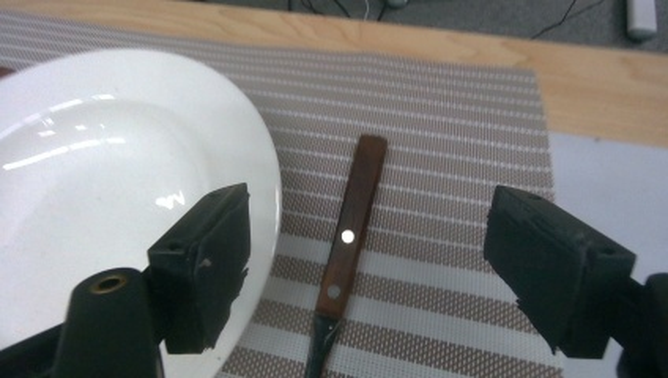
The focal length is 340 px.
> depth from camera for the dark wooden handle at column 350, row 227
Measure in cm. Tell me briefly.
It's about 17.0 cm away.
> Of the two, point column 136, row 29 and point column 577, row 96, which is closest to the camera? Tell me briefly.
Point column 577, row 96 is closer to the camera.
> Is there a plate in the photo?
Yes, there is a plate on the left.
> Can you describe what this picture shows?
A robot gripper's two black fingers are open above a utensil with a dark wooden handle, which lies on a striped woven placemat beside a white plate.
> Estimate how far from the lens the ribbed grey-and-white striped woven placemat at column 441, row 117 is. Measure in cm. Tell me briefly.
The depth is 20.7 cm.
